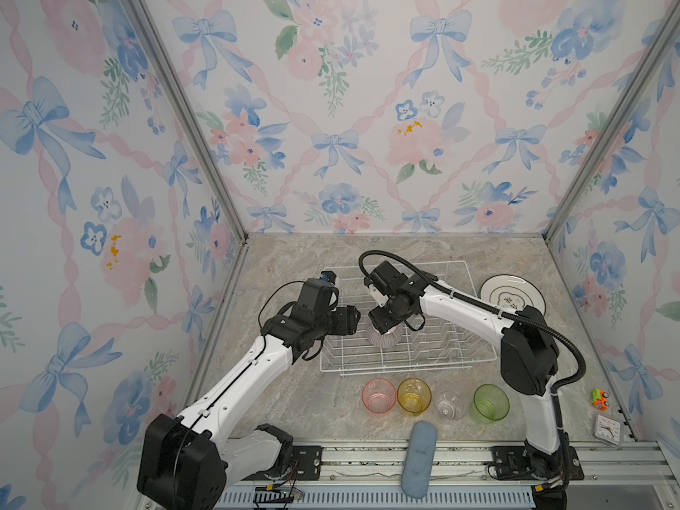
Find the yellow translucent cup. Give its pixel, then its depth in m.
(414, 394), 0.849 m
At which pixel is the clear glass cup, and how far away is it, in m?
(452, 404), 0.834 m
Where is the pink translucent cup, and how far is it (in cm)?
(379, 395), 85.3 cm
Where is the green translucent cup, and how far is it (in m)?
(490, 403), 0.837 m
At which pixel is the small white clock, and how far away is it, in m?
(602, 429), 0.789 m
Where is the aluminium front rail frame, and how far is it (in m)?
(275, 468), 0.648 m
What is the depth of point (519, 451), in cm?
76.7
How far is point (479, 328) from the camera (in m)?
0.564
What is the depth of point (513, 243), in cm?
120.8
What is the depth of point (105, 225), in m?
0.623
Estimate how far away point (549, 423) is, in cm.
59.7
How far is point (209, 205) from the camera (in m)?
1.063
